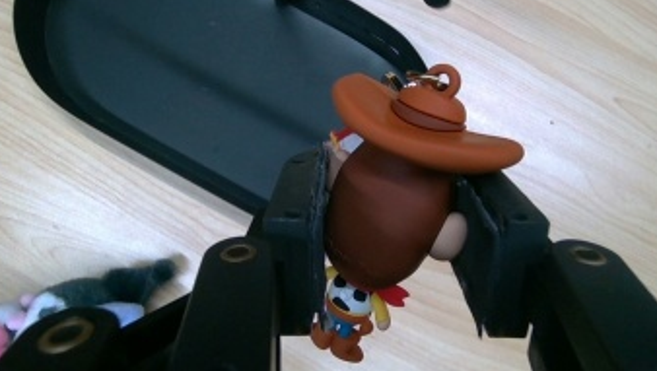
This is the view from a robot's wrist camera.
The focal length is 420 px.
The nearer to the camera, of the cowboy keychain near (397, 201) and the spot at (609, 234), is the cowboy keychain near (397, 201).
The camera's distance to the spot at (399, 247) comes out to 86 mm.
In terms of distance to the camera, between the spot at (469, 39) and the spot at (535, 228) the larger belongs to the spot at (469, 39).
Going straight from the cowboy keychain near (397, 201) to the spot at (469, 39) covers 261 mm.
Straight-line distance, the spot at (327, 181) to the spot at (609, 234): 290 mm.
